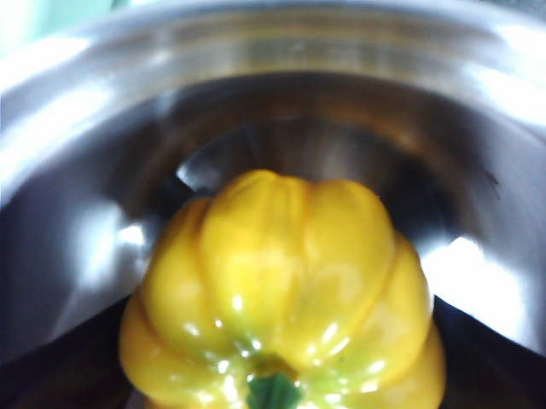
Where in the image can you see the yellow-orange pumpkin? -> (281, 273)
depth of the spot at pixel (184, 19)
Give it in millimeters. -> approximately 86 mm
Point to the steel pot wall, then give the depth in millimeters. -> (299, 51), 89 mm
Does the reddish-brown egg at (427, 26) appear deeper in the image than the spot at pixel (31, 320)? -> can't see any reddish-brown egg
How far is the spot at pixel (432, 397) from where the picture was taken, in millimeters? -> approximately 77 mm
